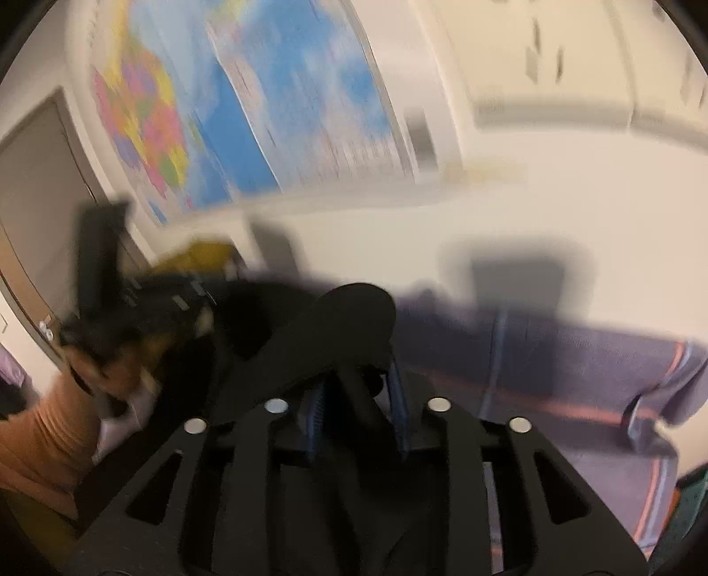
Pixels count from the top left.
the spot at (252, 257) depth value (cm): 40.0
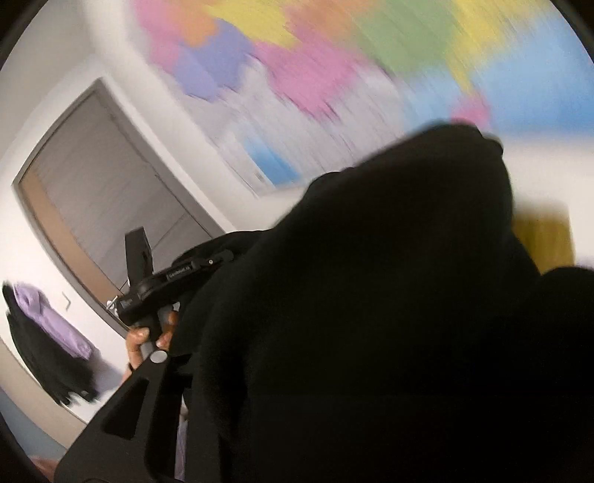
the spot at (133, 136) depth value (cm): 96.0
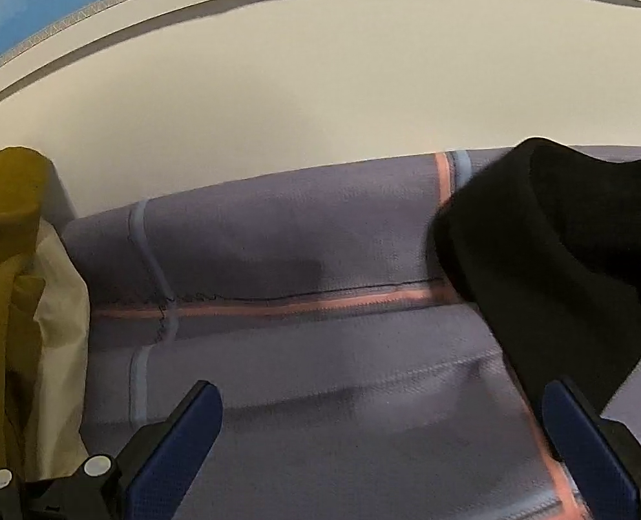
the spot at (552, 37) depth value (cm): 17.8
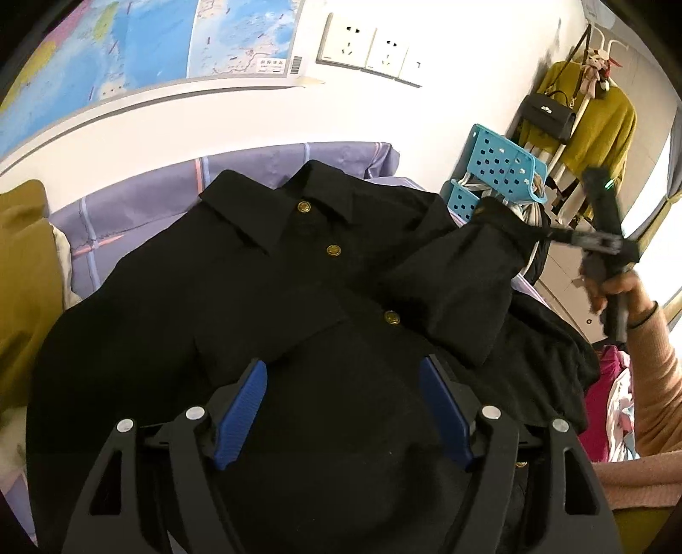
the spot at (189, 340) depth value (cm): 15.8
